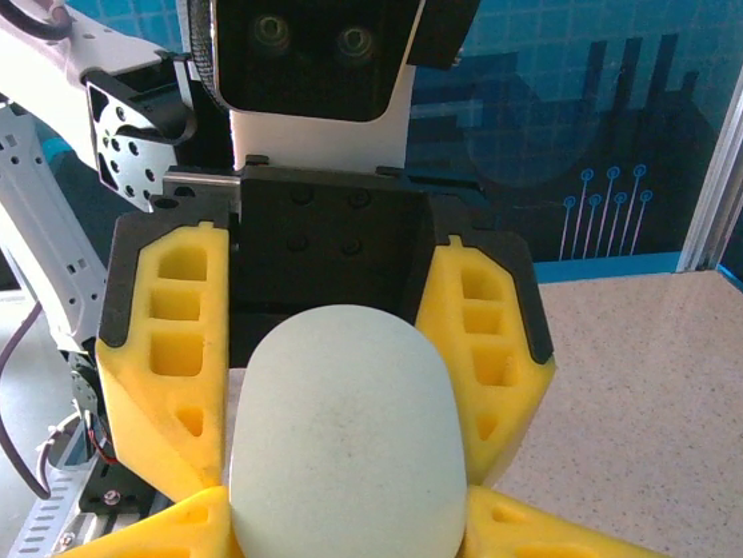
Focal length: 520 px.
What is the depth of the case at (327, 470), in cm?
8.6
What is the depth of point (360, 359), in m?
0.101
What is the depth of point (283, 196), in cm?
14.3
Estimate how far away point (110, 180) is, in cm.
27.0
